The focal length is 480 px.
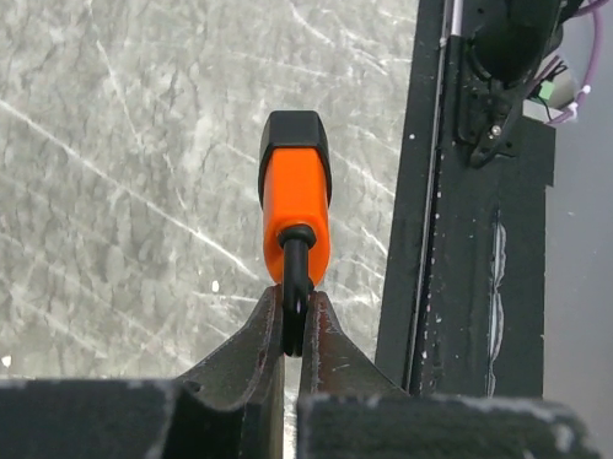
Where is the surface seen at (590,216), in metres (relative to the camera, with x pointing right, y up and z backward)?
(0.281, 0.013, -0.465)

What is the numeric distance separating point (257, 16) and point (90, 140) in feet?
0.594

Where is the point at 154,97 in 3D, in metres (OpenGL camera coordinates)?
(-0.120, 0.104, -0.385)

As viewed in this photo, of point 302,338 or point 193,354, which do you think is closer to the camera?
point 302,338

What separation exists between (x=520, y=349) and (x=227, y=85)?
336 mm

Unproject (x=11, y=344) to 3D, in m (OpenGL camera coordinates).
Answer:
(-0.194, -0.076, -0.317)

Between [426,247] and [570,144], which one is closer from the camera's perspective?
[426,247]

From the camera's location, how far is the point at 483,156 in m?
0.441

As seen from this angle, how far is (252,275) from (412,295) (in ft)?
0.449

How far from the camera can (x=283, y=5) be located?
1.438 feet

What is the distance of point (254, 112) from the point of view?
1.327 feet

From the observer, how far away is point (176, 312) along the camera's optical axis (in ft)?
1.144

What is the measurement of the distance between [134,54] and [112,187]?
0.113 metres

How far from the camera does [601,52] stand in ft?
1.732

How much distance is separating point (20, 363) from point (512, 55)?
0.457 meters

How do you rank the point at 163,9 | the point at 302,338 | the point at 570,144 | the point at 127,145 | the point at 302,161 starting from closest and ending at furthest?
the point at 302,338, the point at 302,161, the point at 127,145, the point at 163,9, the point at 570,144

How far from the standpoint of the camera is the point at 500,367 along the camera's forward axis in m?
0.399

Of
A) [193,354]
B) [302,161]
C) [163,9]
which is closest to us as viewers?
[302,161]

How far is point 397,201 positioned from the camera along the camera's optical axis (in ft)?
1.380

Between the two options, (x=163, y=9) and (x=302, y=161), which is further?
(x=163, y=9)

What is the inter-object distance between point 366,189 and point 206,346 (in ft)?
0.602

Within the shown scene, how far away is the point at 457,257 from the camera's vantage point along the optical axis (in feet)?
1.371

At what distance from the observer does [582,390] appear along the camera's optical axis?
415 mm
